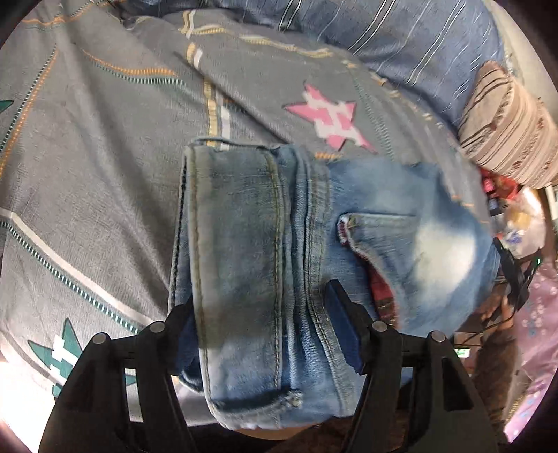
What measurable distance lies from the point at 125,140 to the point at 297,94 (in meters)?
0.154

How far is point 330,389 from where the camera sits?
4.04 inches

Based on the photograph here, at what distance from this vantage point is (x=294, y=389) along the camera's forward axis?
0.333 feet

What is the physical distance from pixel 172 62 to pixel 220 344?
218 mm

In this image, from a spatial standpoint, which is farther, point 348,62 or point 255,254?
point 348,62

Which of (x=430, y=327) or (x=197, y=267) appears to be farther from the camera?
(x=430, y=327)

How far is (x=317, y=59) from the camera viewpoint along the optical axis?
21.1 centimetres

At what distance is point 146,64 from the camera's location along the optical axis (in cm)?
12.3

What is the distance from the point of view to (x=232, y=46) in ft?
0.542

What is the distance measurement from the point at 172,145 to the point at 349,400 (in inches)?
8.35

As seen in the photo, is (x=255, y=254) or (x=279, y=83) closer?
(x=255, y=254)

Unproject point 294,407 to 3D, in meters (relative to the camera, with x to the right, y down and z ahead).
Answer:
(0.014, 0.111, 0.098)

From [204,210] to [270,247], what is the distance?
3.6 cm

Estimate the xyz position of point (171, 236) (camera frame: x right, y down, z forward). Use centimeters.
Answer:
(-5.9, 0.4, 11.7)

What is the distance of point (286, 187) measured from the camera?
112mm

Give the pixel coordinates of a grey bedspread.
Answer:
(91, 146)

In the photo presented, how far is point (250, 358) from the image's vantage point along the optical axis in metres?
0.096

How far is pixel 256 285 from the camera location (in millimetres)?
101
